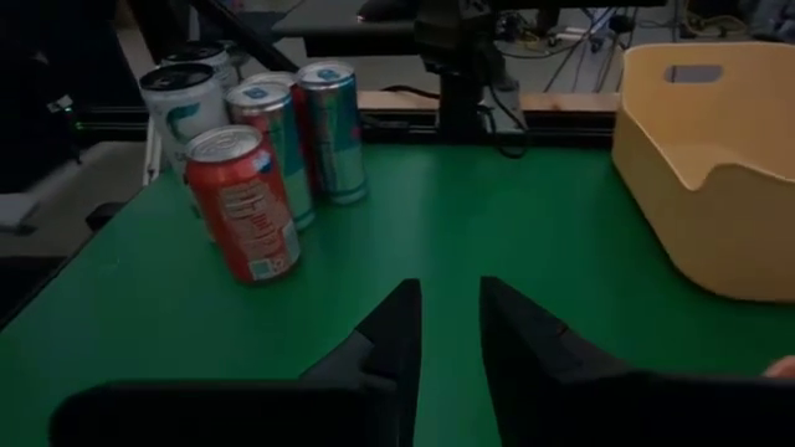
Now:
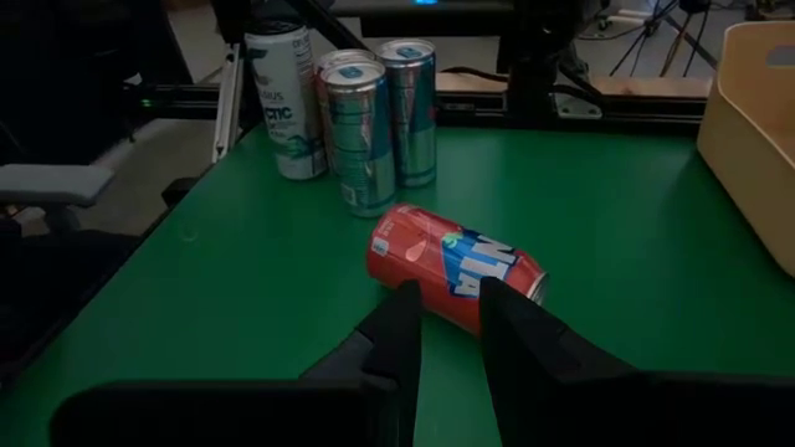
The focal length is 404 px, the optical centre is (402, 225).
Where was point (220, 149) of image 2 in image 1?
[151, 172]
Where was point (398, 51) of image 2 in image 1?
[318, 73]
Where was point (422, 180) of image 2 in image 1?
[352, 197]
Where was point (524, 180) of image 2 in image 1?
[453, 195]
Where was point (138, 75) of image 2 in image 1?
[67, 98]
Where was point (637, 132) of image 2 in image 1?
[561, 145]
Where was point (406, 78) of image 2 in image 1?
[326, 99]
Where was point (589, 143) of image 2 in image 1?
[516, 157]
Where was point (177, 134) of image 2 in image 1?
[127, 155]
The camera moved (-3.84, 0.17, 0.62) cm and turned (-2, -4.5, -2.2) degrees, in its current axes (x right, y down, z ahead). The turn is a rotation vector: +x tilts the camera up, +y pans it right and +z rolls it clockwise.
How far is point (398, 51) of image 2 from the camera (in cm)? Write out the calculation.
In image 1: (318, 73)
Lens distortion: small
Corrected for the turn = (318, 73) rotated by (2, 4.5, 2.2) degrees = (356, 56)
Disparity in x = 356 - 398 = -42 px
Pixels from centre = 356 - 402 = -46 px
Depth = (focal length × move right - pixels from centre × move ahead) / disparity = (404 × (-3.84) - (-46) × 0.62) / (-42) = (-1551.36 - (-28.52)) / (-42) = -1522.84 / (-42) = 36.3 cm
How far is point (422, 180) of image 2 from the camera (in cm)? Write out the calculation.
In image 1: (352, 197)
Lens distortion: small
Corrected for the turn = (352, 197) rotated by (2, 4.5, 2.2) degrees = (385, 182)
Disparity in x = 385 - 422 = -37 px
Pixels from centre = 385 - 402 = -17 px
Depth = (focal length × move right - pixels from centre × move ahead) / disparity = (404 × (-3.84) - (-17) × 0.62) / (-37) = (-1551.36 - (-10.54)) / (-37) = -1540.82 / (-37) = 41.6 cm
